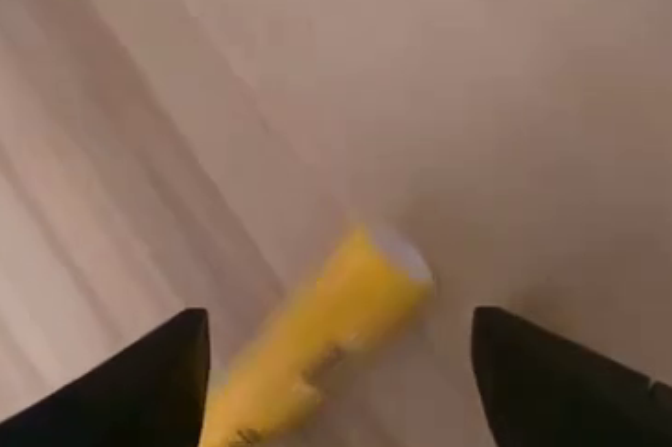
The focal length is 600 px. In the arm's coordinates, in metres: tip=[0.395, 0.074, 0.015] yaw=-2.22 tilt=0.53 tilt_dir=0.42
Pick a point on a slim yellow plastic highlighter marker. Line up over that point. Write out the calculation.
Slim yellow plastic highlighter marker: pixel (306, 346)
Going straight down, the gripper lands at: (360, 330)
Error right in the picture ~ -0.011 m
Error up in the picture ~ -0.004 m
Picture right, in the arm's axes = (cos(yaw), sin(yaw)) = (cos(-2.22), sin(-2.22)) = (-0.605, -0.797)
Picture up, in the arm's axes = (-sin(yaw), cos(yaw)) = (0.797, -0.605)
Move = error right * picture right + error up * picture up = -0.011 * (-0.605, -0.797) + (-0.004) * (0.797, -0.605) = (0.003, 0.011) m
New position = tip + move = (0.395, 0.074) + (0.003, 0.011) = (0.398, 0.085) m
Length of the move = sqrt(0.003**2 + 0.011**2) = 0.011 m
Lined up to begin with (within 0.02 m)? 0.011 < 0.02, so yes
